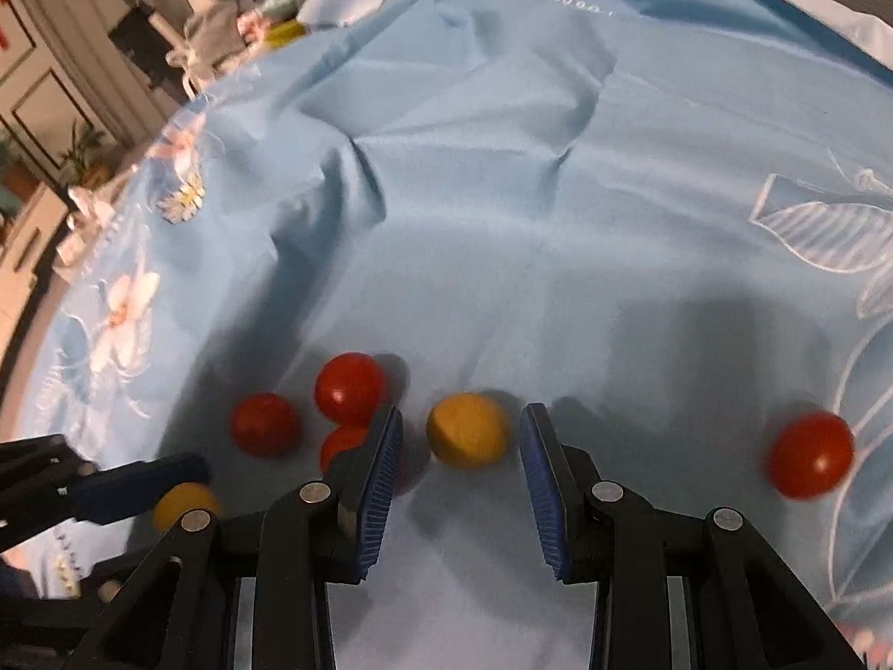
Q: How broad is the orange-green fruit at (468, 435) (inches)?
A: 1.0
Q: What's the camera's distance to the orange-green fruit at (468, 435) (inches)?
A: 4.7
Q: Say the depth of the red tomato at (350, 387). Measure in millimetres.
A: 137
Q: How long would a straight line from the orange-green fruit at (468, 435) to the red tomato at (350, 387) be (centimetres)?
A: 4.6
